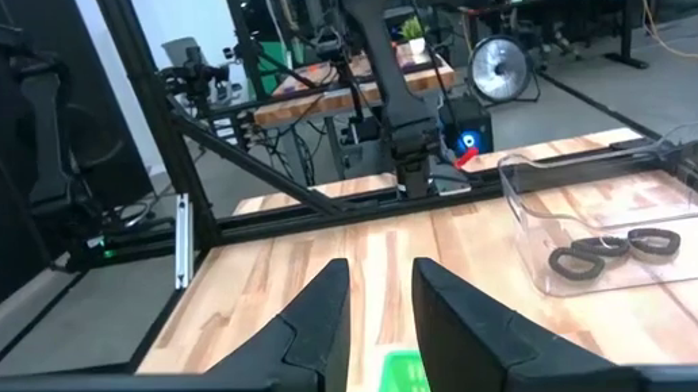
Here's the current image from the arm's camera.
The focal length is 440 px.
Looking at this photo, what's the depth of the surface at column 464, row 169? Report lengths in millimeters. The depth is 798 millimeters.
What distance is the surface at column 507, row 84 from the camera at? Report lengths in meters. 3.582 meters or so.
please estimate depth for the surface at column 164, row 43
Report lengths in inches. It's about 142.2 inches away.
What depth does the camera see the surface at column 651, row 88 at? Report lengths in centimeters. About 338.7 centimeters.
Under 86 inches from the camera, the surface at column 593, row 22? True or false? False
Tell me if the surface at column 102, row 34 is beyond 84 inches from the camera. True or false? True
